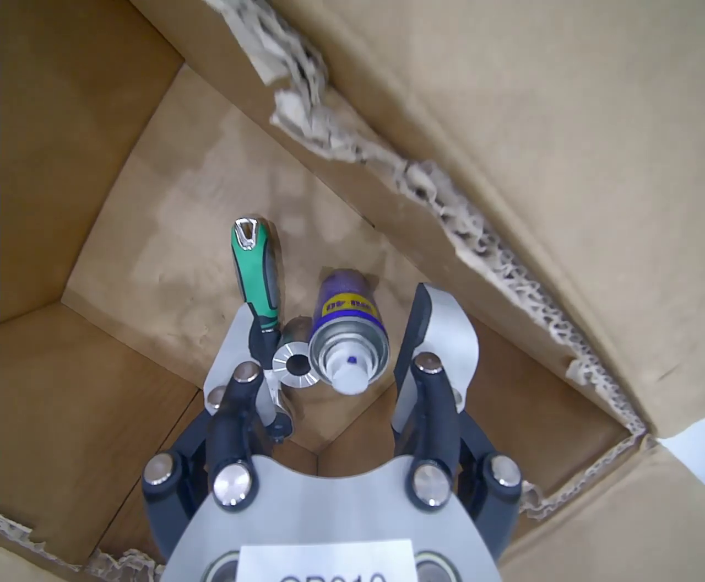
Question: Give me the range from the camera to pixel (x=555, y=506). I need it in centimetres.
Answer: About 11.6 centimetres.

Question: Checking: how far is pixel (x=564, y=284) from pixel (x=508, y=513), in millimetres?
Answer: About 61 millimetres.

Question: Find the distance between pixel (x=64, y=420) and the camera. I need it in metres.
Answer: About 0.158 metres.

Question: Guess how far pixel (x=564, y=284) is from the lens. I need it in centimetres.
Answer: About 7.2 centimetres.

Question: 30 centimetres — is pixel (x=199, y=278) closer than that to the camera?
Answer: Yes.

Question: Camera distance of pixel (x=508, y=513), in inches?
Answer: About 2.4 inches.

